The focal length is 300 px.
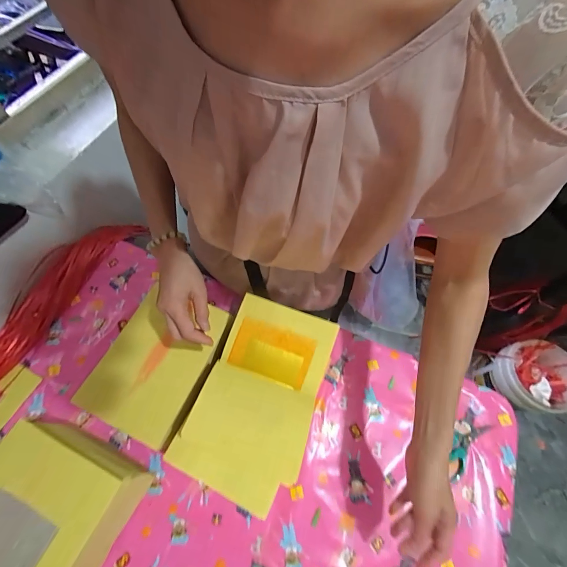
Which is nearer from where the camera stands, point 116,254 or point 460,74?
point 460,74

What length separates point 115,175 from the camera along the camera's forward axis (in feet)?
2.53

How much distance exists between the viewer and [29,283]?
0.61 meters

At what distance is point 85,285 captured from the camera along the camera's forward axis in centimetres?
62.9

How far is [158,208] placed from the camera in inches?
16.11

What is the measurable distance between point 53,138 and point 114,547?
0.76 metres

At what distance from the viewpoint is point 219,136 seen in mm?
226

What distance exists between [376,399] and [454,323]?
9.87 inches

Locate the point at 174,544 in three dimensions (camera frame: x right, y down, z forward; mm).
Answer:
(-169, 406, 464)

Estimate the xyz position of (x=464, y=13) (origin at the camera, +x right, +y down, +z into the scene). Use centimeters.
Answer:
(9.5, -14.3, 15.7)

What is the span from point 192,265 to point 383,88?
32.4cm

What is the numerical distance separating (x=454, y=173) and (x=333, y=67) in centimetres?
11.9

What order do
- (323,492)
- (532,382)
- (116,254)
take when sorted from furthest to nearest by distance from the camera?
(532,382), (116,254), (323,492)

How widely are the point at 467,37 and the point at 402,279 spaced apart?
2.830 ft

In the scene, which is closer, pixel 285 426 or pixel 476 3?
pixel 476 3

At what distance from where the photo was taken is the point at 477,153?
0.670 ft

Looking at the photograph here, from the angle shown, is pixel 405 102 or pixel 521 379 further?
pixel 521 379

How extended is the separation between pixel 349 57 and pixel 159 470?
0.61m

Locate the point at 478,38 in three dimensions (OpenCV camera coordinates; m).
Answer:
(0.107, -0.134, 0.164)

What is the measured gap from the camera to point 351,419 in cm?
54.5

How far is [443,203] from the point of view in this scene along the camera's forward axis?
25.3 cm

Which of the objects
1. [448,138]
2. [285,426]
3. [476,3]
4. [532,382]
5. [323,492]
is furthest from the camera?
[532,382]

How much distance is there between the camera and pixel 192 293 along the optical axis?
422mm
